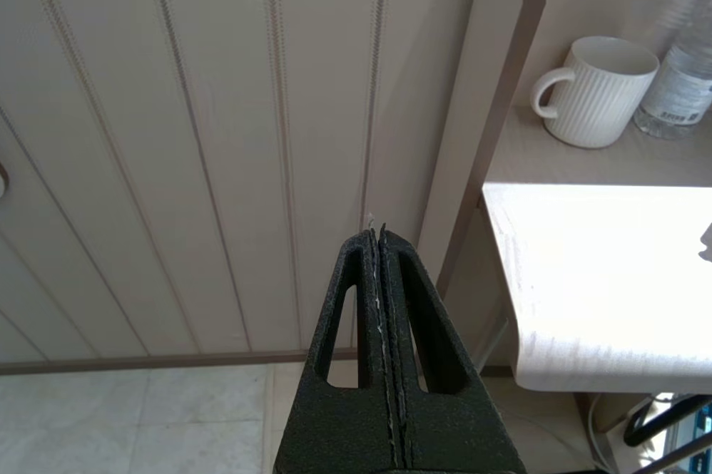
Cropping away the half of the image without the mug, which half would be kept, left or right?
right
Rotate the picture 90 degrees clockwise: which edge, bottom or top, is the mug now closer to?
bottom
